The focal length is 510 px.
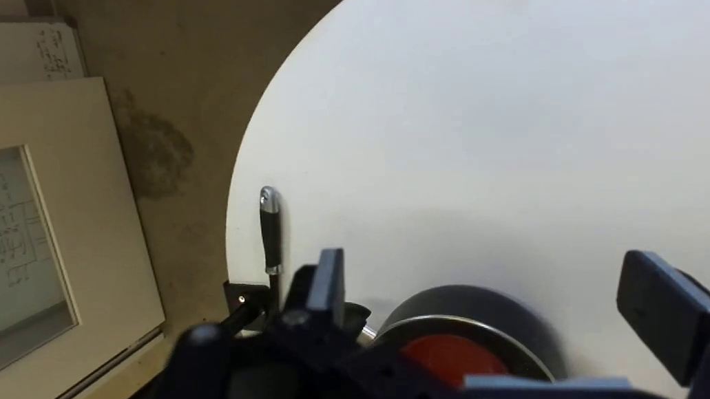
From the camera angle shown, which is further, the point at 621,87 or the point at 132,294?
the point at 132,294

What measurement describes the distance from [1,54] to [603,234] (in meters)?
1.803

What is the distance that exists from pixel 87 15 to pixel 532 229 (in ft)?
5.564

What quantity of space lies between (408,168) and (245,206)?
25.7 centimetres

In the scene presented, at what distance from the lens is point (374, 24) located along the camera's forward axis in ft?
1.933

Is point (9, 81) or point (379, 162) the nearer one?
point (379, 162)

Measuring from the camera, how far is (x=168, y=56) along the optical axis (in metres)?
1.633

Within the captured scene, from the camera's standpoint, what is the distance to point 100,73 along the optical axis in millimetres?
1774

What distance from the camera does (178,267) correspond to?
1889mm

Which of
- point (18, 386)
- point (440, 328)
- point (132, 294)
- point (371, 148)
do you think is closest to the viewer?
point (440, 328)

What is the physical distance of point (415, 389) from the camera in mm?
85

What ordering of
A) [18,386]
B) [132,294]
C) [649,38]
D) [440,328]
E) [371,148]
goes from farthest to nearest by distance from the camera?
[132,294] > [18,386] > [371,148] > [440,328] > [649,38]

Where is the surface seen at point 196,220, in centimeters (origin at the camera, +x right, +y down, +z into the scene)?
(-54.4, 7.4, 178.1)

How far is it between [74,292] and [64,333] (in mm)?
137

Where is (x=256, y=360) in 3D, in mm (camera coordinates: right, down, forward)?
(-21, 35, 110)

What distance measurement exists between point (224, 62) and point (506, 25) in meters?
1.178

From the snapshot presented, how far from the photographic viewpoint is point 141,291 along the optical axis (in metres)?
1.931

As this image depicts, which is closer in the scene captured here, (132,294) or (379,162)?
(379,162)

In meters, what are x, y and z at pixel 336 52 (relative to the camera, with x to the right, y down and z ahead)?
(-0.022, -0.178, 0.618)

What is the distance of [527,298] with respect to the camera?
61.3 centimetres

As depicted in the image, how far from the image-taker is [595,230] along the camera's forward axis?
21.91 inches

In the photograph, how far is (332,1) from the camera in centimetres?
135.2

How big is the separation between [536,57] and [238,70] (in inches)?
45.80
